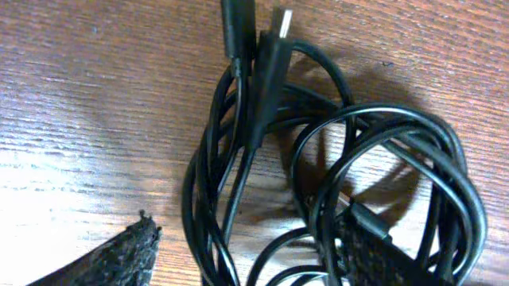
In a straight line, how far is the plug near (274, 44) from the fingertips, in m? The fingertips are 0.066 meters from the plug near (274, 44).
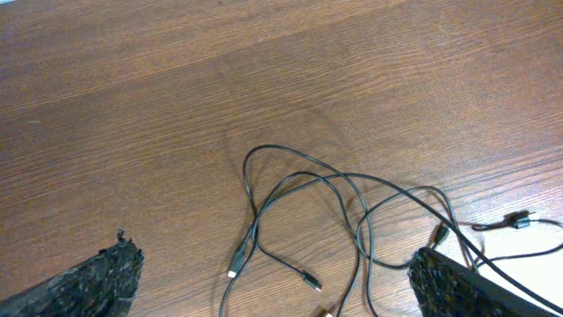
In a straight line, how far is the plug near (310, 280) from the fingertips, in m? The fingertips are 0.248 meters from the plug near (310, 280).
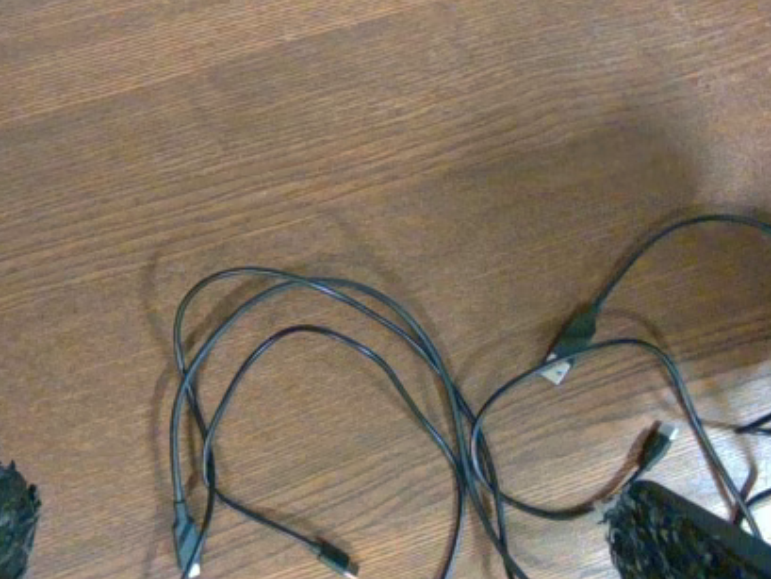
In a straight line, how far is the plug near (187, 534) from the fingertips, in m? The fingertips are 0.252 meters from the plug near (187, 534).
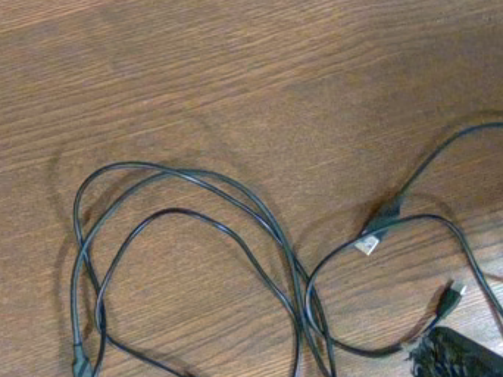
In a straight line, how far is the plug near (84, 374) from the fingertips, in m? The fingertips are 0.253 meters from the plug near (84, 374).
